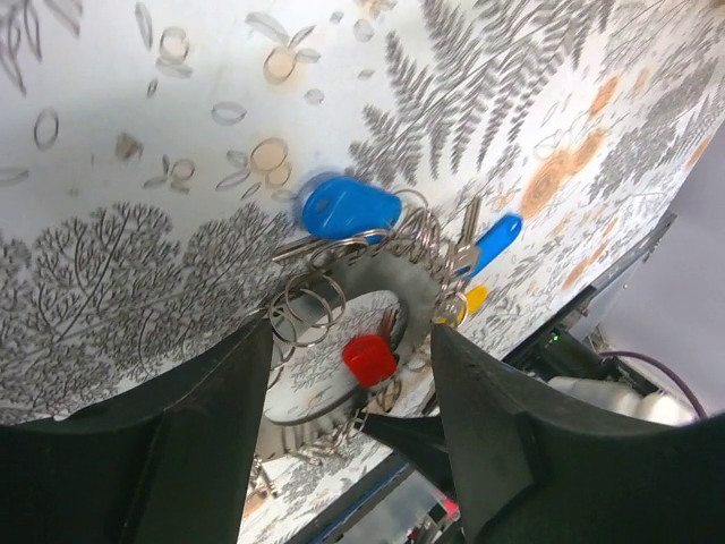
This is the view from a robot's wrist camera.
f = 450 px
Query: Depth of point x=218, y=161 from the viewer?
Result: In camera coordinates, point x=218, y=161 has a depth of 11.4 cm.
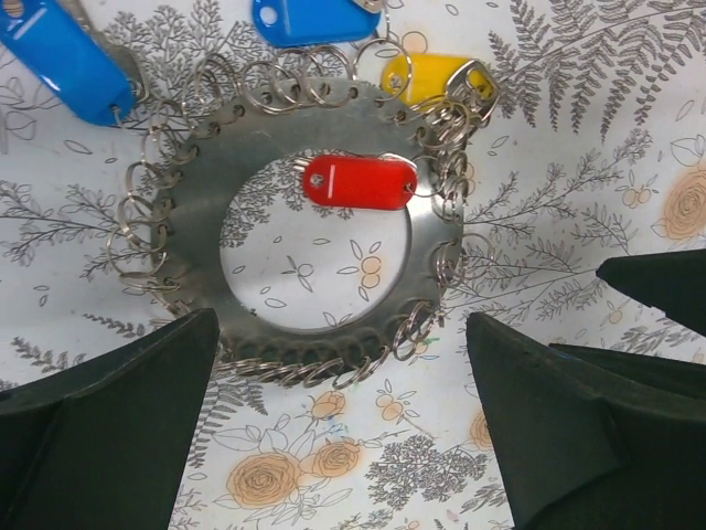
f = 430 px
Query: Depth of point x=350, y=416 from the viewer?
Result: In camera coordinates, point x=350, y=416 has a depth of 23.7 cm.
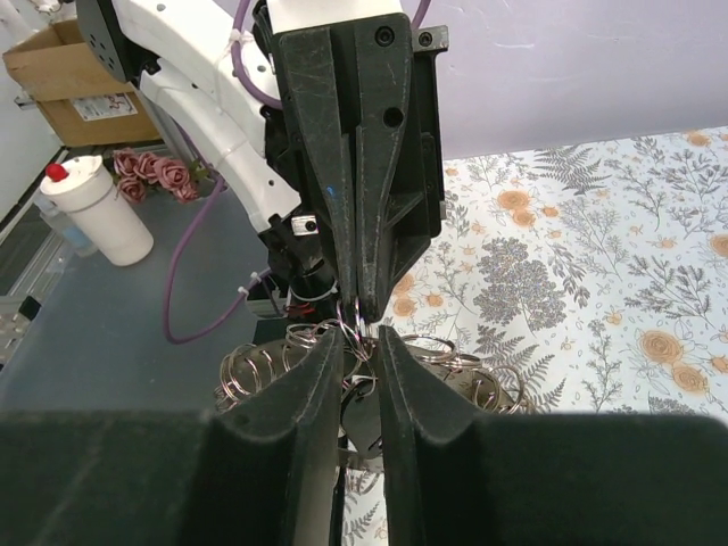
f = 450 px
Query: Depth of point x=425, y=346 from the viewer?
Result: In camera coordinates, point x=425, y=346 has a depth of 52.5 cm.
